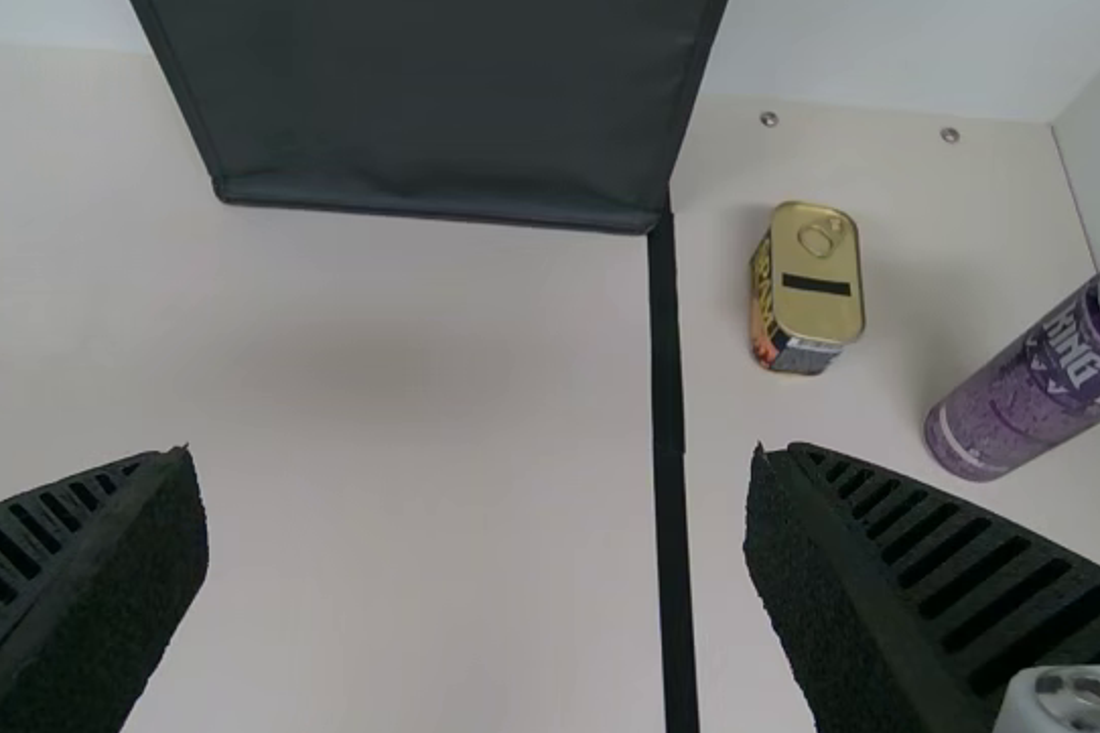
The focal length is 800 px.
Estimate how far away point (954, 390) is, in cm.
47.5
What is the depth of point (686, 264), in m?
0.535
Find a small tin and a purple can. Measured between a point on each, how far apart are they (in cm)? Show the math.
Small tin: pixel (814, 287), depth ≈ 47.9 cm
Purple can: pixel (1050, 384), depth ≈ 39.2 cm
Offset across the image ≈ 10.7 cm
Depth offset = 47.9 - 39.2 = 8.7 cm
Straight-line distance = √(offset across the image² + depth offset²) = √(10.7² + 8.7²) = 13.8 cm
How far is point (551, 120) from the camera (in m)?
0.461
